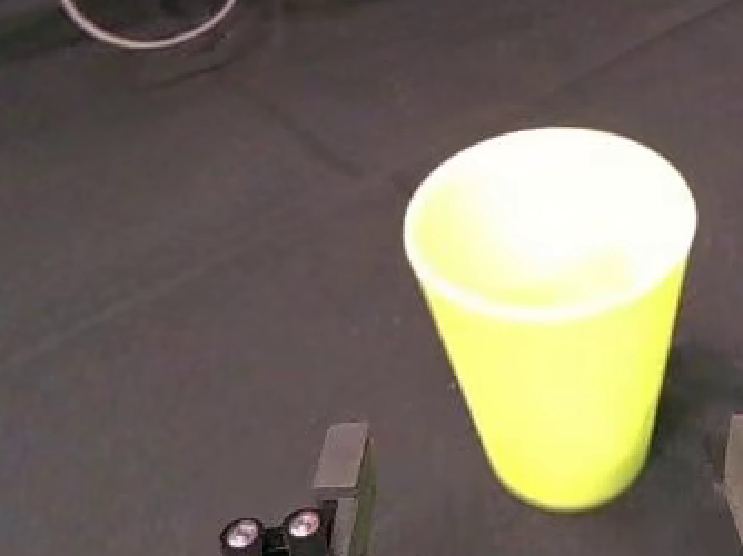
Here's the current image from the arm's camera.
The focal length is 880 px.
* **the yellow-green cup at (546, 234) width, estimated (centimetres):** 6
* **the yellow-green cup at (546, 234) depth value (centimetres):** 22
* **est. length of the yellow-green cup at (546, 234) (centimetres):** 9
